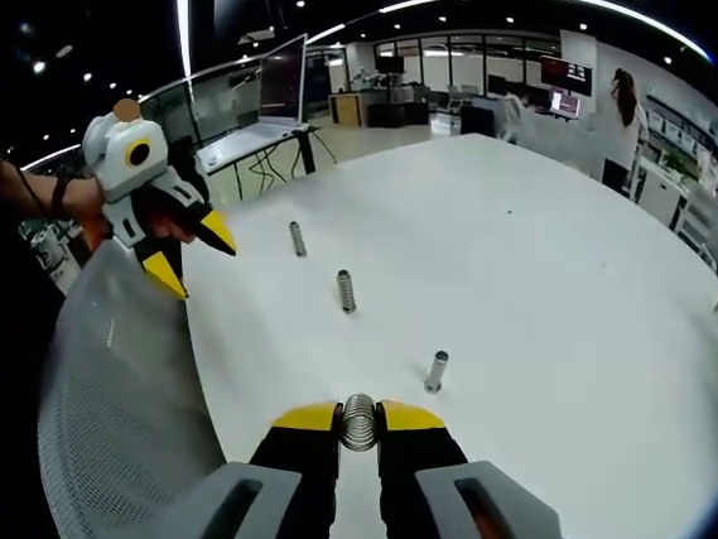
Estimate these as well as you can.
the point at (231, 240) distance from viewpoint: 23 cm
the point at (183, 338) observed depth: 33 cm
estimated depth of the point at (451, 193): 54 cm
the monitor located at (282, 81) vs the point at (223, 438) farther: the monitor located at (282, 81)
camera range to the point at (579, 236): 39 cm
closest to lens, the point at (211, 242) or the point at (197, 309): the point at (211, 242)
